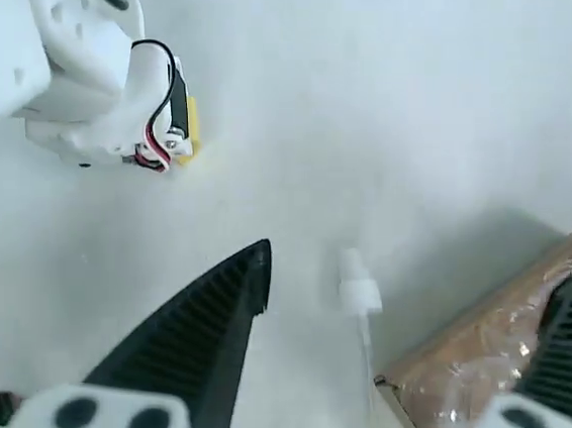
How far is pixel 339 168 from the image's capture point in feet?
0.964

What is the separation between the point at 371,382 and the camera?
247mm

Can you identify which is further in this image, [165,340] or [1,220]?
[1,220]

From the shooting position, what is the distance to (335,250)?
273 mm

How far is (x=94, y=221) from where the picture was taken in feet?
0.923

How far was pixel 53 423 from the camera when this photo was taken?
0.234 ft

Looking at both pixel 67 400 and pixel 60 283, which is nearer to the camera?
pixel 67 400

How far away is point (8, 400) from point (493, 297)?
0.266 metres

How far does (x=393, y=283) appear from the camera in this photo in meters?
0.266

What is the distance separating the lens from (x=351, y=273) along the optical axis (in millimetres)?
268

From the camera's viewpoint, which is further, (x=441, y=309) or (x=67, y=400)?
(x=441, y=309)

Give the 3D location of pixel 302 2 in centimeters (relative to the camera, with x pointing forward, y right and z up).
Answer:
(34.9, 1.3, 16.3)

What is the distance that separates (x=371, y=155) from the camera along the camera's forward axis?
0.974 feet

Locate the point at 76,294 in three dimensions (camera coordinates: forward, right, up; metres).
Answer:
(0.265, -0.119, -0.045)

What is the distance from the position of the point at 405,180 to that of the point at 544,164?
0.311ft

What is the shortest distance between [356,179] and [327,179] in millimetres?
18

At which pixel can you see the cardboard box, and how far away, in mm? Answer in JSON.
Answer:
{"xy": [477, 352], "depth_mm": 239}

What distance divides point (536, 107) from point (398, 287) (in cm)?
16.9
